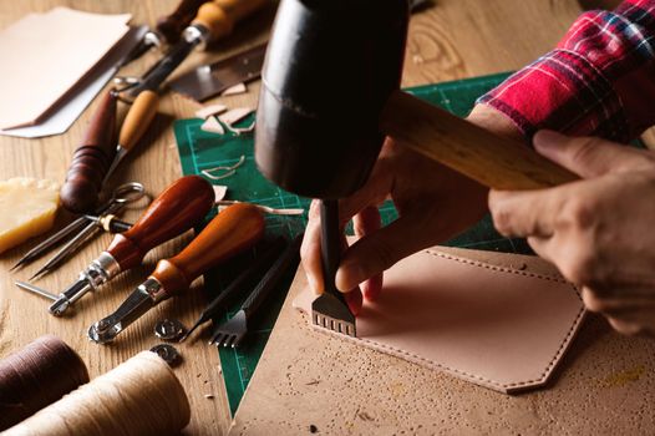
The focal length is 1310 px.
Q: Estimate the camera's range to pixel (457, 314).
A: About 79.6cm.
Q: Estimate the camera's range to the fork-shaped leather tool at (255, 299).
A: About 80.5cm.
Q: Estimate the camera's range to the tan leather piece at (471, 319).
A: About 79.2cm.
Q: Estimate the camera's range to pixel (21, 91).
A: About 98.4cm.
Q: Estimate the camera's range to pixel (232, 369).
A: About 77.9cm.
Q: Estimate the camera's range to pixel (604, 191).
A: About 62.9cm.
